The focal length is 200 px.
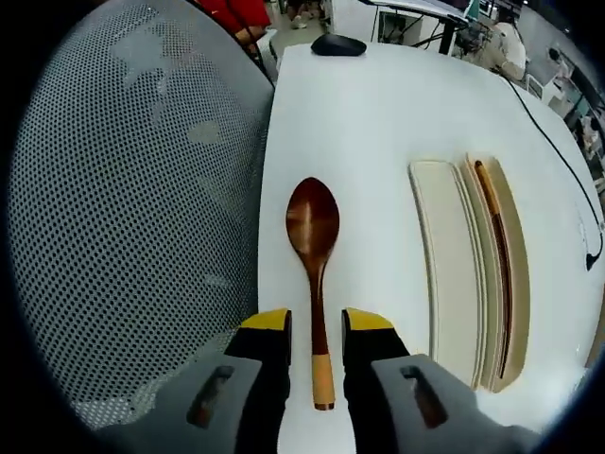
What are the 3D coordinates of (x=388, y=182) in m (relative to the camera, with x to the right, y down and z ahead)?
(0.067, -0.034, 0.165)

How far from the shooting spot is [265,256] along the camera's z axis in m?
0.15

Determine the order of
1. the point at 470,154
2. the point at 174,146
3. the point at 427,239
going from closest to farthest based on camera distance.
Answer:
the point at 174,146 < the point at 427,239 < the point at 470,154

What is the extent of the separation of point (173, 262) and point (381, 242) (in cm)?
15.4

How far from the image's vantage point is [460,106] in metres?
0.20

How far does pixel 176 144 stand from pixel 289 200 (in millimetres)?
103

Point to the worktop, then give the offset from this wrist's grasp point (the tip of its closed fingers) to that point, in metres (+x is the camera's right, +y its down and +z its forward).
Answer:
(378,124), offset (0.060, -0.160, 0.063)

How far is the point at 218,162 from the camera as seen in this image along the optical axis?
6.27 inches

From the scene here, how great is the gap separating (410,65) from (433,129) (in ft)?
0.60

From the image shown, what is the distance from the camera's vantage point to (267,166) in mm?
184

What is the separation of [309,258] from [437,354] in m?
0.13

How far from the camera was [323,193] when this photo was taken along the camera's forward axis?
14.7cm

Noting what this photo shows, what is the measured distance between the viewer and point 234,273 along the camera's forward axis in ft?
0.53

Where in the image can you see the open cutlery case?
(453,274)

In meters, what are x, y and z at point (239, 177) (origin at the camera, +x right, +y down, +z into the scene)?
(-0.072, -0.043, 0.185)

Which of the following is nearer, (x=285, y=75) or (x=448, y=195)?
(x=448, y=195)

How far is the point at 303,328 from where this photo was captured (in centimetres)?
13.1

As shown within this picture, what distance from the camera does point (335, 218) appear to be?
0.15 meters

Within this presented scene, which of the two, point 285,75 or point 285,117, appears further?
point 285,75
